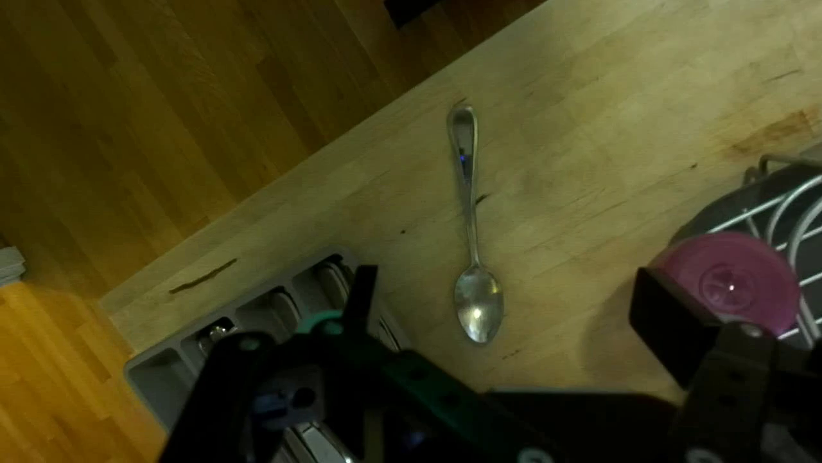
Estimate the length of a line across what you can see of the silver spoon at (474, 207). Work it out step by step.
Actual span ≈ 19.2 cm
Edge pixels: (471, 107), (480, 342)
Span in the image = √((480 − 471)² + (342 − 107)²) = 235 px
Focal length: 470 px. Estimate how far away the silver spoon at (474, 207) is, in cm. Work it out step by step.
Depth = focal length × actual span / span in the image = 470 × 19.2 / 235 = 38.4 cm
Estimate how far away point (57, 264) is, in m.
1.592
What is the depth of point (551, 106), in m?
0.360
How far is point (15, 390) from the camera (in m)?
1.778
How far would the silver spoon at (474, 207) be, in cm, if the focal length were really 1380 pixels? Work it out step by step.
Depth = focal length × actual span / span in the image = 1380 × 19.2 / 235 = 112.7 cm
